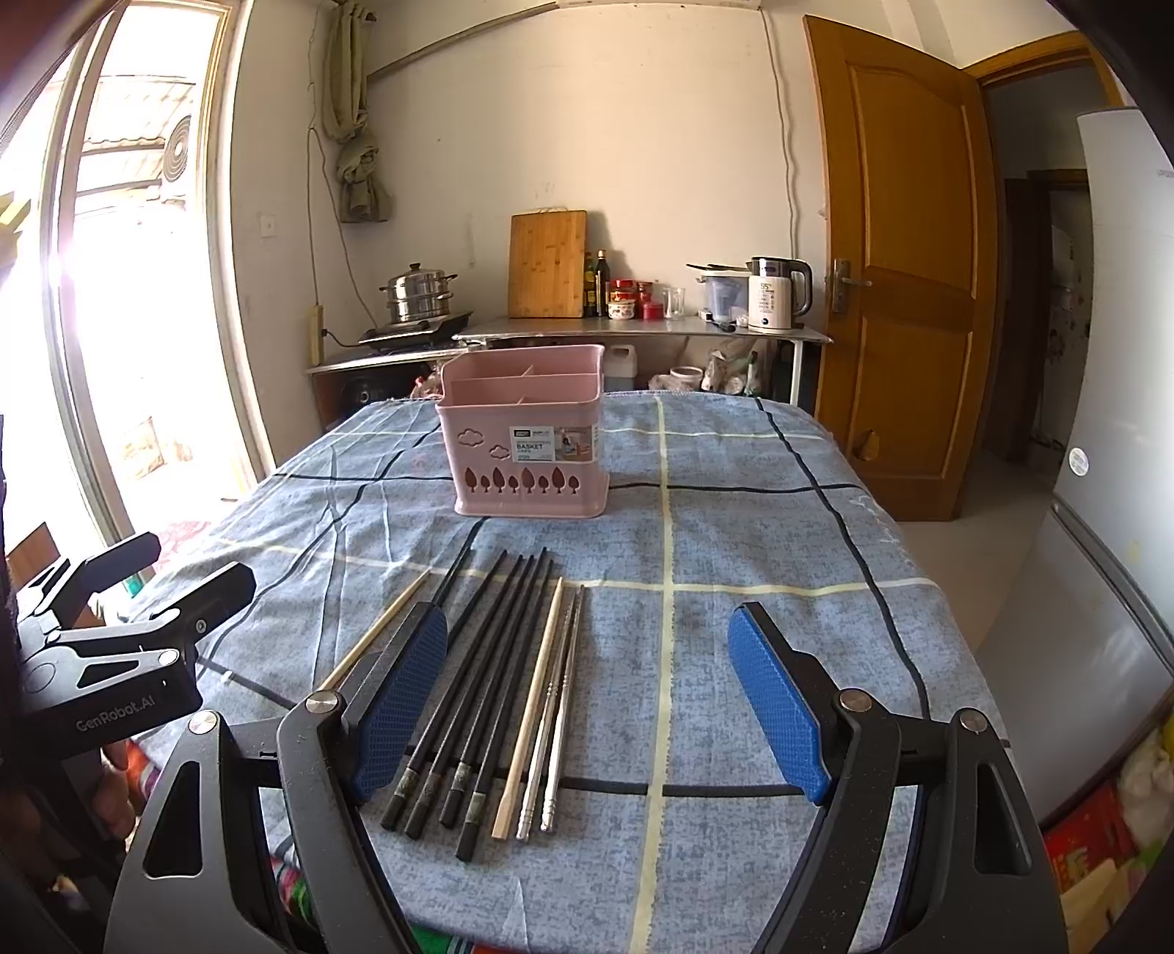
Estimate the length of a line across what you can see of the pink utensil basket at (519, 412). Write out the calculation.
Physical size ~ 14.0 cm
Edges: (443, 436), (598, 430)
Size in the image = sqrt((598 - 443)**2 + (436 - 430)**2) = 155 px
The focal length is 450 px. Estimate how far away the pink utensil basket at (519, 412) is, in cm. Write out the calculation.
Distance = focal length * physical size / size in the image = 450 * 14.0 / 155 = 40.6 cm
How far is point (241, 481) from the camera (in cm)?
138.0
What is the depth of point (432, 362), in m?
1.501
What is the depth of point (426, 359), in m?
1.384
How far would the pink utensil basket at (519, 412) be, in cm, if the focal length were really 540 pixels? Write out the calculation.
Distance = focal length * physical size / size in the image = 540 * 14.0 / 155 = 48.8 cm
